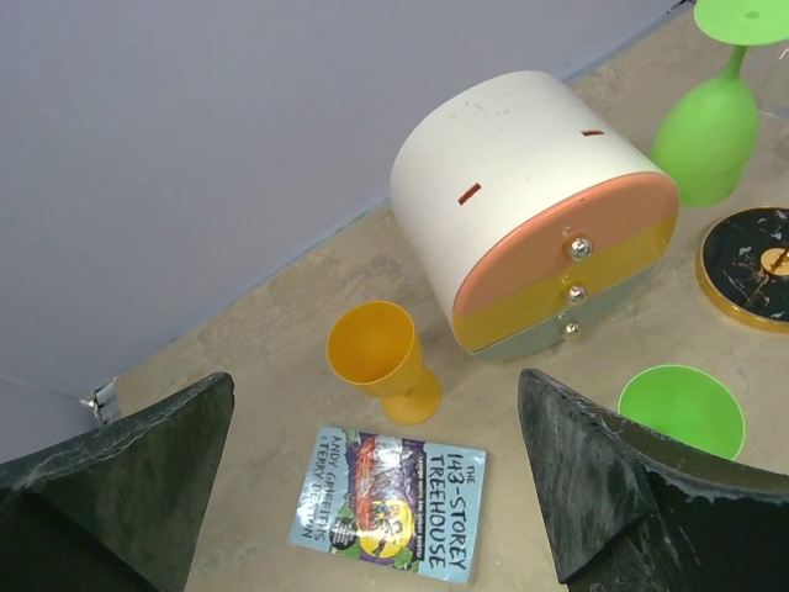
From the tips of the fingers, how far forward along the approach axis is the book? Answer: 4.2 inches.
